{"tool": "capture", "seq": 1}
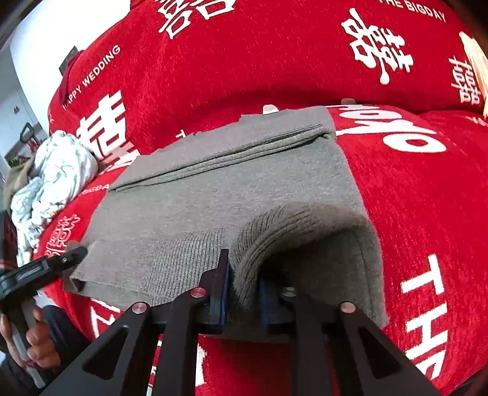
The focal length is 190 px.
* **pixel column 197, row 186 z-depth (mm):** 233
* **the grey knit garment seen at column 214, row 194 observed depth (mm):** 209
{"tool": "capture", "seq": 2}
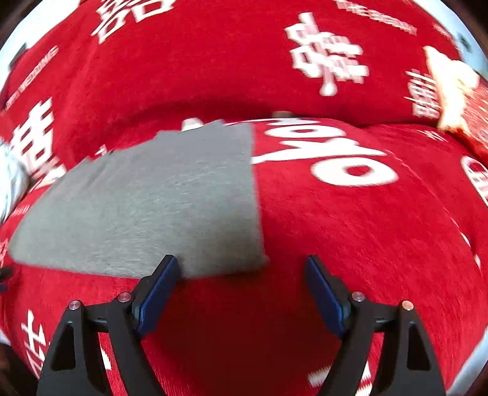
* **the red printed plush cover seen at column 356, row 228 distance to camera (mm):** 140
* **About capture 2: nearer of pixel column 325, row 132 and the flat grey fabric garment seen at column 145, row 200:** flat grey fabric garment seen at column 145, row 200
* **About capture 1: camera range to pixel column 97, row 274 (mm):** 156
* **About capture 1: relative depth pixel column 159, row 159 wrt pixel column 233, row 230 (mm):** 186
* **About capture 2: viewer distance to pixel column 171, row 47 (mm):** 269
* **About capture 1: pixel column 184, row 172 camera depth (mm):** 263
